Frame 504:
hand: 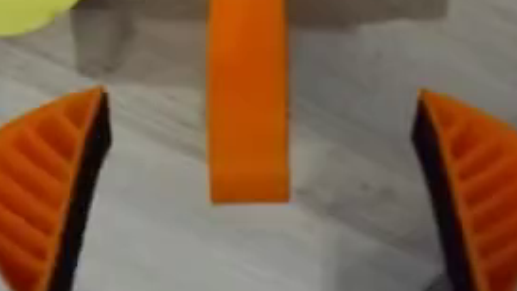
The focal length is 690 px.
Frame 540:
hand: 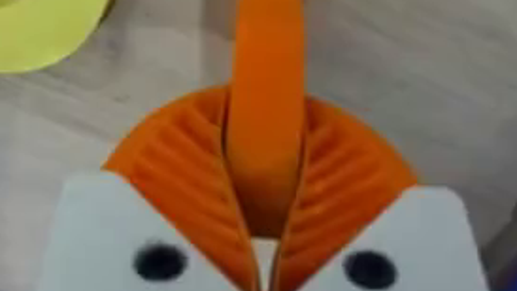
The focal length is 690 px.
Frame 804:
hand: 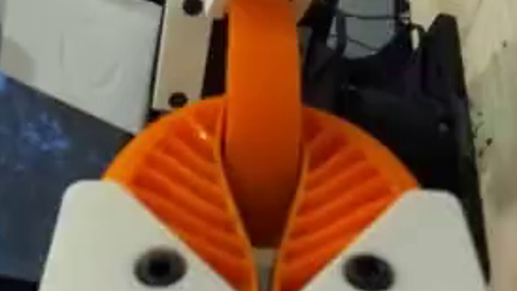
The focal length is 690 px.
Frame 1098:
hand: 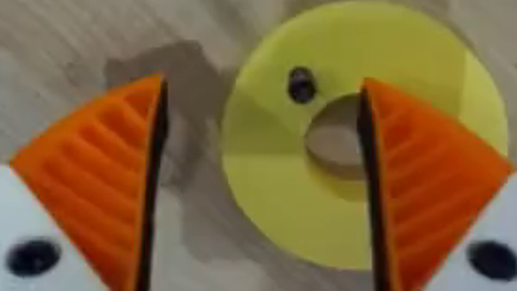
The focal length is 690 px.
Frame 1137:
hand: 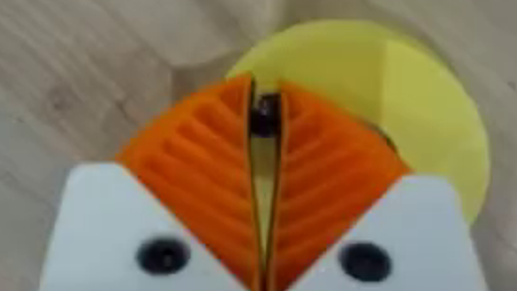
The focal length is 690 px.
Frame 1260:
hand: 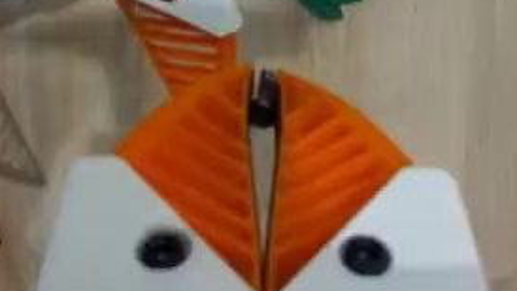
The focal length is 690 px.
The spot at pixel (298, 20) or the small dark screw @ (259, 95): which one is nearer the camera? Looks like the small dark screw @ (259, 95).
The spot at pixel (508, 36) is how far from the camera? That's 49.0 cm.
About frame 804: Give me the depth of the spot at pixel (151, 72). Estimated at 29.4 cm.
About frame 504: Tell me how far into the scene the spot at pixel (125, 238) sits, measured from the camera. Maybe 30.4 cm.
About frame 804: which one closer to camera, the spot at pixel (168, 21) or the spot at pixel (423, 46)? The spot at pixel (168, 21) is closest.
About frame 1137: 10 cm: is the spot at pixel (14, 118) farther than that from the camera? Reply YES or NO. YES
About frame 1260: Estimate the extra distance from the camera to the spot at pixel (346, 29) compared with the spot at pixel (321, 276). About 33.7 cm.
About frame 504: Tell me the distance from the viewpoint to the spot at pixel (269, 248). 30.4 cm from the camera.
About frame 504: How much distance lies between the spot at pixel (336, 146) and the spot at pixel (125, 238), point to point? My estimate is 10.3 cm.
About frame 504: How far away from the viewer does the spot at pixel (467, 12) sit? About 23.6 cm from the camera.
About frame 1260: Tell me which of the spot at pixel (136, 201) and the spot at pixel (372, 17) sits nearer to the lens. The spot at pixel (136, 201) is closer to the camera.
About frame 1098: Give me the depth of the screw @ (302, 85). Looks like 21.3 cm.
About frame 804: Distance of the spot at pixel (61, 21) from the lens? Around 30.8 cm.
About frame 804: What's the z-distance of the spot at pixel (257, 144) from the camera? 17.2 cm or so.
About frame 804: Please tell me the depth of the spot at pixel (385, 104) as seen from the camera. Around 43.2 cm.
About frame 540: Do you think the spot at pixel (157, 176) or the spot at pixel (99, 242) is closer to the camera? Closer: the spot at pixel (99, 242)
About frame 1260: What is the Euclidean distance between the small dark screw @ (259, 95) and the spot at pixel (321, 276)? ~6.8 cm
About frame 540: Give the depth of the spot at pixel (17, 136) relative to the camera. 28.5 cm or so.
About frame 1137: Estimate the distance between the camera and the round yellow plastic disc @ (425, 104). Roughly 21.4 cm from the viewpoint.
